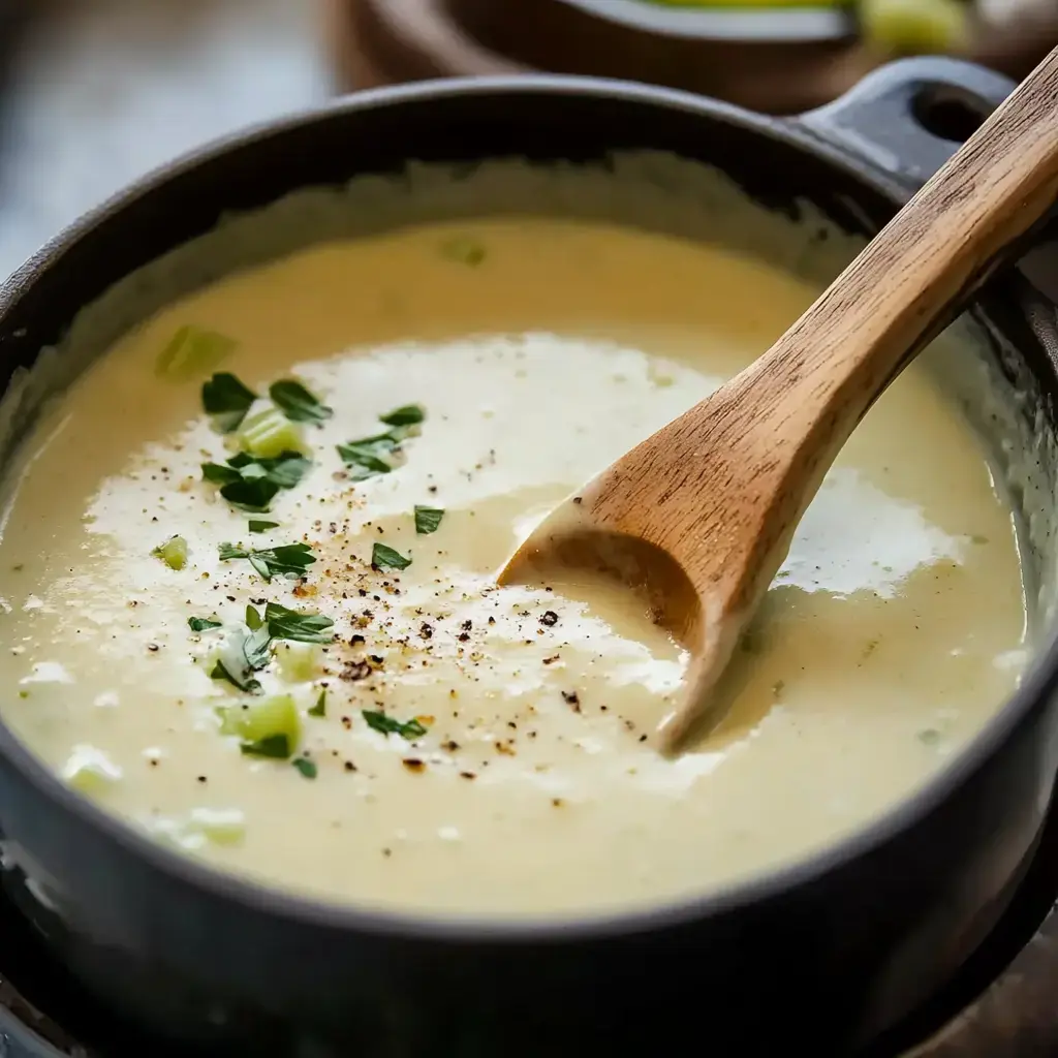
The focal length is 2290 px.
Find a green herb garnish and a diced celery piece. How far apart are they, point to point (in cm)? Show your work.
Green herb garnish: at (256, 478), depth ≈ 46.1 cm
Diced celery piece: at (192, 353), depth ≈ 49.5 cm
Gap in the image plane ≈ 3.3 cm
Depth gap = 49.5 − 46.1 = 3.4 cm
Distance = √(gap in the image plane² + depth gap²) = √(3.3² + 3.4²) = 4.7 cm
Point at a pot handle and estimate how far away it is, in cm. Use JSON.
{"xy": [911, 115], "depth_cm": 47.5}
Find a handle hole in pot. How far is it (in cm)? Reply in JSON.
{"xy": [950, 113], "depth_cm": 48.6}
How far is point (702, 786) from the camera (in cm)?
40.4
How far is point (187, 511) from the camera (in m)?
0.46
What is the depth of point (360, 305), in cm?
51.2
